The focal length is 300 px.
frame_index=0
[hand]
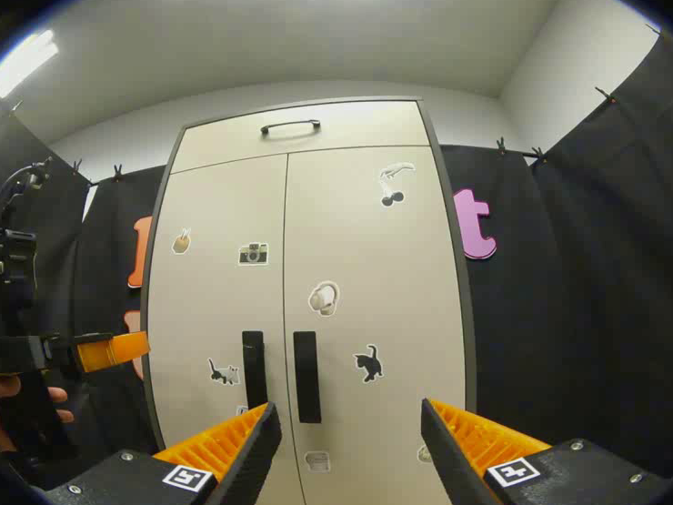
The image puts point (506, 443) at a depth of 75mm.
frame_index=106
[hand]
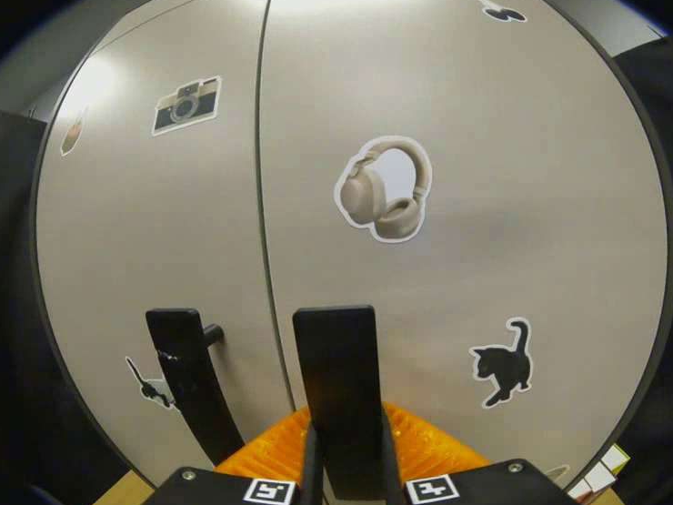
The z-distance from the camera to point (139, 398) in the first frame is 664mm.
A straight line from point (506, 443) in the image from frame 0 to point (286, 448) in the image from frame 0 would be 390mm long.
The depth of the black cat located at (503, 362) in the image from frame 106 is 123mm.
